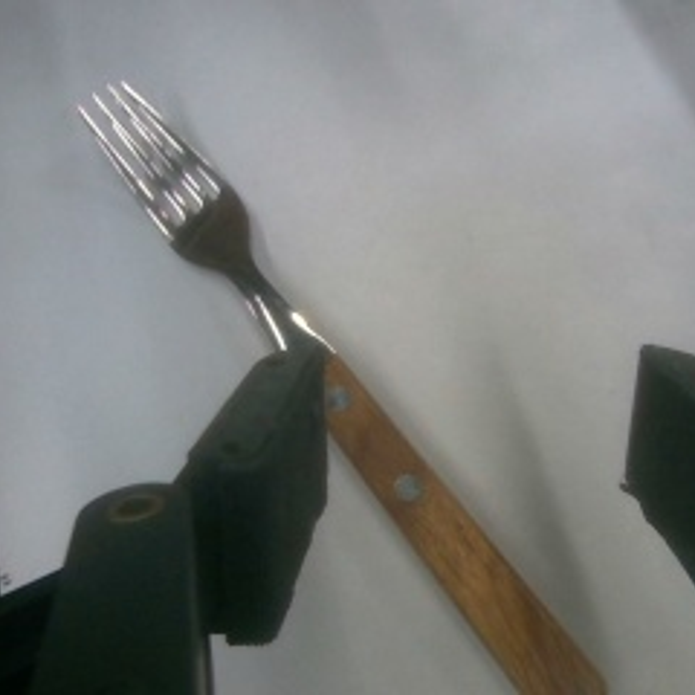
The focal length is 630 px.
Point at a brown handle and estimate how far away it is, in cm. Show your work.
Location: (540, 658)
Edge pixels: (423, 559), (473, 519)
Apparent size = sqrt((473 - 423)^2 + (559 - 519)^2) = 64 px
Physical size: about 1.4 cm
Depth = focal length * physical size / apparent size = 630 * 1.4 / 64 = 13.8 cm
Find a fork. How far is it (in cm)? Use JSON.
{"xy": [186, 195], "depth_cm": 18.6}
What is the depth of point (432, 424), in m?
0.16
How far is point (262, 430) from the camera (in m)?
0.07
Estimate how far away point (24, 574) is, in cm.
15.9
